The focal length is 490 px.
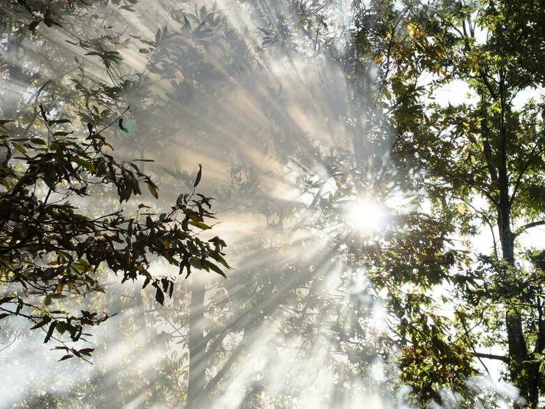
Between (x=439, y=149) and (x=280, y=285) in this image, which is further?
(x=280, y=285)

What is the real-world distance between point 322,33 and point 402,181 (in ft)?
11.6

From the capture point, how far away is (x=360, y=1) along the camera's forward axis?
891 centimetres

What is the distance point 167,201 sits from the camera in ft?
34.6

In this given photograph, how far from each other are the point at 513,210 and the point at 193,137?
8.10 meters

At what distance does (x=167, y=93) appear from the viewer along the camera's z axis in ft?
26.2

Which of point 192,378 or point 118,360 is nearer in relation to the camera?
point 192,378

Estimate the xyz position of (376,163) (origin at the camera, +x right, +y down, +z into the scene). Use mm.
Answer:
(1838, -760, 8838)

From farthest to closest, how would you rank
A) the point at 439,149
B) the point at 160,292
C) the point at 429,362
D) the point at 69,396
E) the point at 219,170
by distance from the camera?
the point at 69,396
the point at 219,170
the point at 439,149
the point at 429,362
the point at 160,292

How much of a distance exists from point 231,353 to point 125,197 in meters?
10.8

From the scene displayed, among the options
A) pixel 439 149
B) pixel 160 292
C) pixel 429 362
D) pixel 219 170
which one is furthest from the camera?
pixel 219 170

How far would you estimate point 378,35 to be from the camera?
7.43m

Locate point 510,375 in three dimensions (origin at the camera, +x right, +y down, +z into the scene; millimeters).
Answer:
(4381, 3121, 9705)

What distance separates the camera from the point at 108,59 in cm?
387

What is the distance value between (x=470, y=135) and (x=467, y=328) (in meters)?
4.14

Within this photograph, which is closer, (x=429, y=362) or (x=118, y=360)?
(x=429, y=362)

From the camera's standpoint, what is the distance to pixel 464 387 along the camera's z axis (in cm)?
669

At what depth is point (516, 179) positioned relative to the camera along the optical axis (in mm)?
11049

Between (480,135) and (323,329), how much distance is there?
565 centimetres

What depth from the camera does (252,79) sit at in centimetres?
893

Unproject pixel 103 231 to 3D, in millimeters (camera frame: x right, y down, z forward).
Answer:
(-1217, 186, 3439)

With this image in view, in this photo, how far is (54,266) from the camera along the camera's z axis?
135 inches

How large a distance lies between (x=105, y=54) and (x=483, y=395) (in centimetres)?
1121
